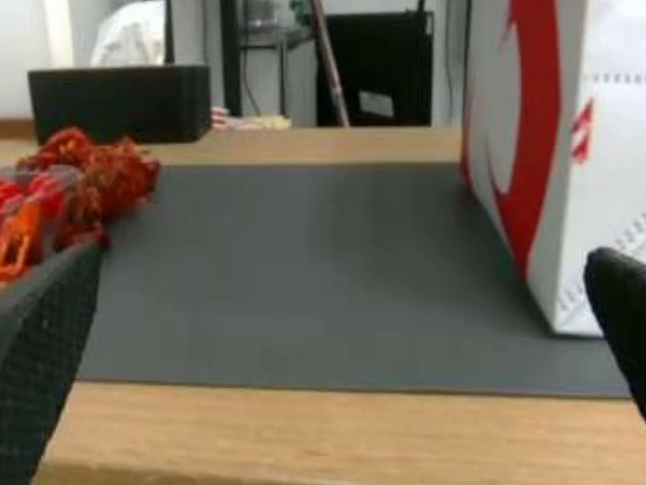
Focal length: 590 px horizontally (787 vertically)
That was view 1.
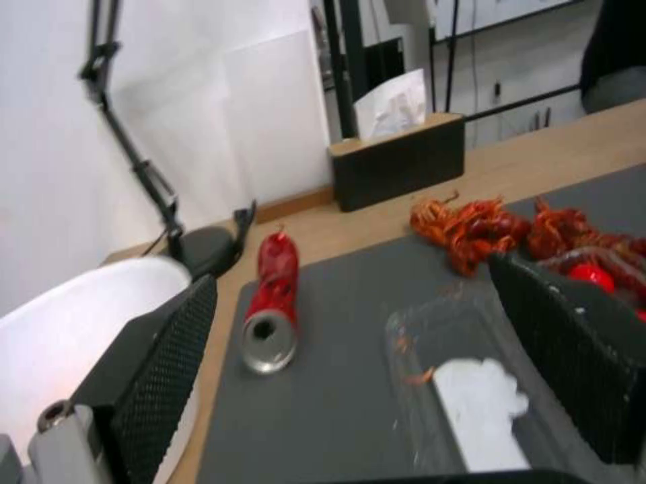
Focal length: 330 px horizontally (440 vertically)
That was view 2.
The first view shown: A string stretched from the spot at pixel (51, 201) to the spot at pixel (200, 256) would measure 5.5 inches.
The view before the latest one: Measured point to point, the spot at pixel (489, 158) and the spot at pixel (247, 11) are 66.2 inches apart.
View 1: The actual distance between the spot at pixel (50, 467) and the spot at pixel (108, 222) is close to 10.8 inches.
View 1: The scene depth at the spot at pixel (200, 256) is 16.2 inches.
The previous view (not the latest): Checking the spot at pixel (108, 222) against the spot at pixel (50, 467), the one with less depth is the spot at pixel (50, 467).
